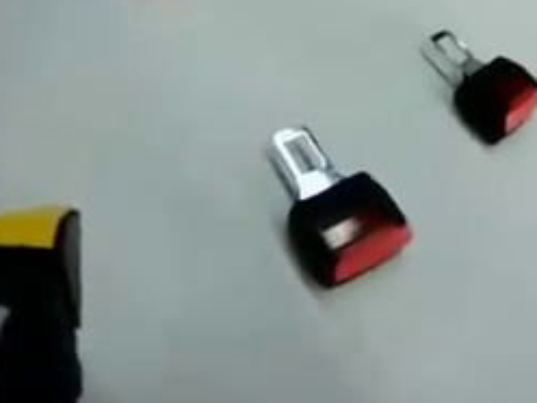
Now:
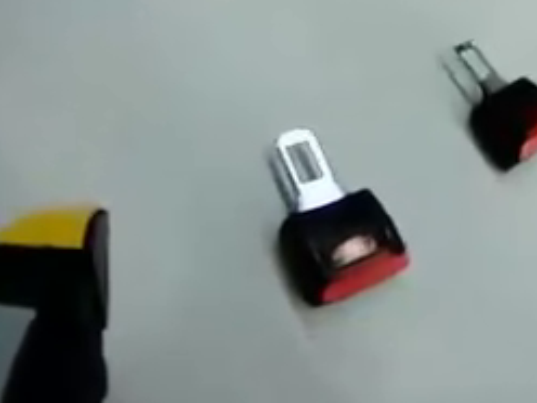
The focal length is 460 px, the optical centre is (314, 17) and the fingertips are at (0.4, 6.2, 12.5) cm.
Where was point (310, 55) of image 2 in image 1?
[296, 58]
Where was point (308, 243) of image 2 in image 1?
[315, 228]
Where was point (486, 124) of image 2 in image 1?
[469, 103]
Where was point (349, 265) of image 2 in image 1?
[351, 244]
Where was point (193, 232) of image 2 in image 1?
[204, 229]
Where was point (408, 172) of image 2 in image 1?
[401, 153]
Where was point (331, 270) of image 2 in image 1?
[338, 251]
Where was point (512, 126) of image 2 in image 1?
[494, 101]
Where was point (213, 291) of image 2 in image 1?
[229, 282]
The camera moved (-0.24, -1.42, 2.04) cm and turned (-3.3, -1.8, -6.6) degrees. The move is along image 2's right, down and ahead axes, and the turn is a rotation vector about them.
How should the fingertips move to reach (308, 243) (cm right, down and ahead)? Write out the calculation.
Same point in image 1: (315, 228)
Lens distortion: too large to triangulate
Estimated depth: about 18.7 cm
Right of the camera: about -0.3 cm
Down from the camera: about 10.0 cm
Offset = (right, down, depth) - fingertips = (-0.3, 10.0, 18.7) - (0.4, 6.2, 12.5) = (-0.7, 3.8, 6.2) cm
Is that point where the fingertips would close? no
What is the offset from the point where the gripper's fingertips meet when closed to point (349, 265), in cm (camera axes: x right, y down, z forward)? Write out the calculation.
Same point in image 1: (351, 244)
Lens distortion: too large to triangulate
Estimated depth: about 18.2 cm
Right of the camera: about 1.5 cm
Down from the camera: about 10.9 cm
Offset = (right, down, depth) - fingertips = (1.5, 10.9, 18.2) - (0.4, 6.2, 12.5) = (1.1, 4.7, 5.7) cm
Is that point where the fingertips would close? no
